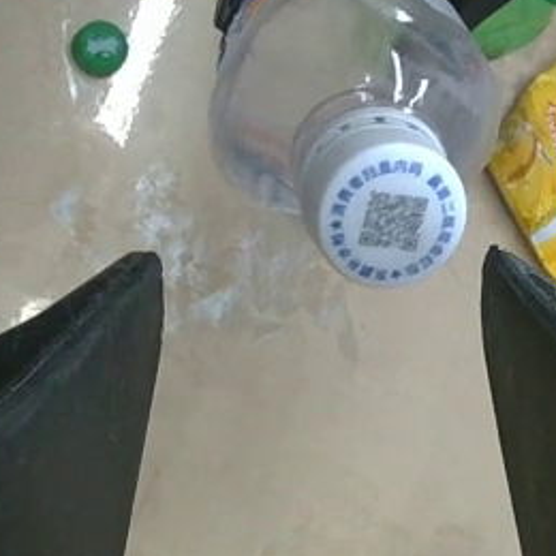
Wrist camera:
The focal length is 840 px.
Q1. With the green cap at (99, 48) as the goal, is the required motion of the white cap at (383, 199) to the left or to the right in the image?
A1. left

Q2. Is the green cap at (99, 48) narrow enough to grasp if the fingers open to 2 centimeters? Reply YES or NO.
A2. NO

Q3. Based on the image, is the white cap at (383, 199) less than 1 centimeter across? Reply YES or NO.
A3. NO

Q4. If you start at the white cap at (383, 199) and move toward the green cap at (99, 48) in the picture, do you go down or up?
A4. up

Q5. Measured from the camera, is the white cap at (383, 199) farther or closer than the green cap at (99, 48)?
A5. closer

